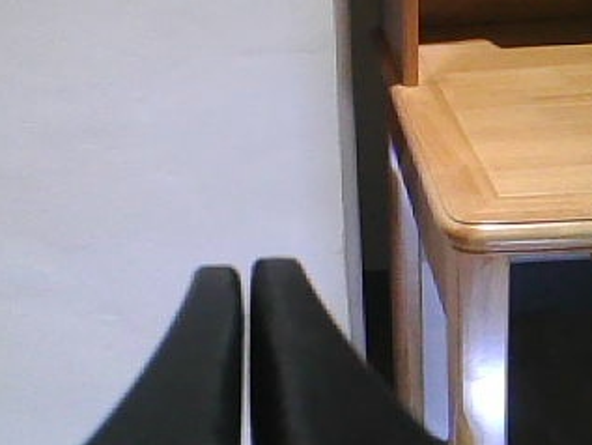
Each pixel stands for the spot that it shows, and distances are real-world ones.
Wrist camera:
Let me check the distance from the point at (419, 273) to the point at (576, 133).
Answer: Just about 0.328 meters.
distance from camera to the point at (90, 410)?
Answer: The depth is 1.053 meters.
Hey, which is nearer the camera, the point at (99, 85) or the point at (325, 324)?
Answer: The point at (325, 324) is nearer the lens.
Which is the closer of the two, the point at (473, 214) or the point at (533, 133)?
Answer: The point at (473, 214) is in front.
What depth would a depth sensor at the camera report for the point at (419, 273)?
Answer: 1.047 meters.
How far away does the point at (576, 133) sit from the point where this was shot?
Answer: Around 0.758 meters.
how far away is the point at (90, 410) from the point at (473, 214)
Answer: ~0.575 meters
